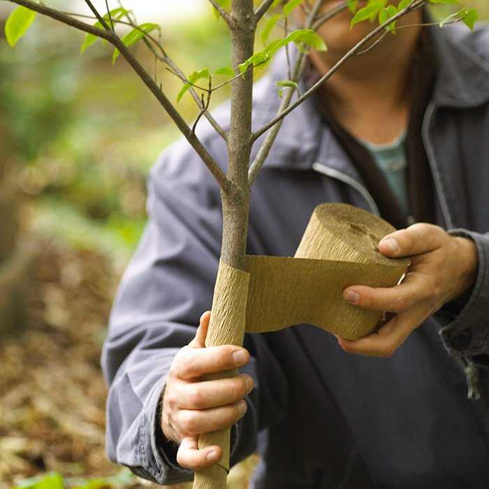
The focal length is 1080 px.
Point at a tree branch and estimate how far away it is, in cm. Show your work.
Position in the image: (181, 77)
Edge pixels: (120, 3), (226, 140)
Apparent span = √((226 − 120)² + (140 − 3)²) = 173 px
Real span ≈ 14.0 cm
Distance from the camera = focal length × real span / apparent span = 1080 × 14.0 / 173 = 87.4 cm
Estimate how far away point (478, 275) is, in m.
0.992
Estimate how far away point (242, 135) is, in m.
0.846
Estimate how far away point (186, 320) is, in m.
1.142
